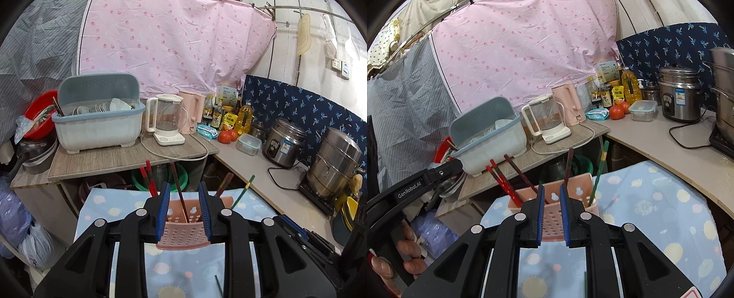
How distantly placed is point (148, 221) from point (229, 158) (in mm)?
699

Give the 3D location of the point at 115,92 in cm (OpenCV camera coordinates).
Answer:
(-35.1, -28.8, 61.9)

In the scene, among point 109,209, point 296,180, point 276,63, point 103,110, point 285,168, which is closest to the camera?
point 109,209

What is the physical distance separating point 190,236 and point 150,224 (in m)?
0.262

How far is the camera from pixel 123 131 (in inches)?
20.90

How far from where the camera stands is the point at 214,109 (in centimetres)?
100.9

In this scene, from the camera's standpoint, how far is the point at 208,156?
2.944 ft

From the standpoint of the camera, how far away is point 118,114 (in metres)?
0.473

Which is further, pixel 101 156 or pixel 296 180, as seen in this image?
pixel 296 180

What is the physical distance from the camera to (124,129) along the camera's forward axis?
1.740 ft

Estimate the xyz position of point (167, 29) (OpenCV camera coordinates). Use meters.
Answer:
(-0.095, -0.683, 0.591)

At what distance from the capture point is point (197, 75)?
2.854 ft

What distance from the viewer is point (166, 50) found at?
0.669m

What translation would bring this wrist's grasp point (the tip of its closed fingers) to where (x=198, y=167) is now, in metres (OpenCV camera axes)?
(0.089, 0.076, 0.710)

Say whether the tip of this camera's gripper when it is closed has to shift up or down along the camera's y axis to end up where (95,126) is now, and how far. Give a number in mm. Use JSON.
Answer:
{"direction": "up", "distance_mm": 118}

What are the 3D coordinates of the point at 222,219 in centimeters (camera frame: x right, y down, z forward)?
(2.3, 4.1, 7.3)

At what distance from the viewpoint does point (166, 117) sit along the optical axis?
0.666 m

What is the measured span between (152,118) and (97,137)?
278 mm

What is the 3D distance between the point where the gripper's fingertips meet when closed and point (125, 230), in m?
0.077

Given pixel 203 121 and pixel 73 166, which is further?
pixel 203 121

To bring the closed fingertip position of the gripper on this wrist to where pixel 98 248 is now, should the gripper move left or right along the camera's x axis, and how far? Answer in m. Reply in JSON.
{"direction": "left", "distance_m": 0.039}

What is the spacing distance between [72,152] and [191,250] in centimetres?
58.1

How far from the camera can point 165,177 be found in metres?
0.807

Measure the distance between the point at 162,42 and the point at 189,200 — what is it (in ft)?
2.635

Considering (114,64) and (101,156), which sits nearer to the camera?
(101,156)

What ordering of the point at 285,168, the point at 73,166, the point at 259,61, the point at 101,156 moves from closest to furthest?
1. the point at 73,166
2. the point at 101,156
3. the point at 285,168
4. the point at 259,61

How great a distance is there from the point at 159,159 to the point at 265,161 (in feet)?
2.040
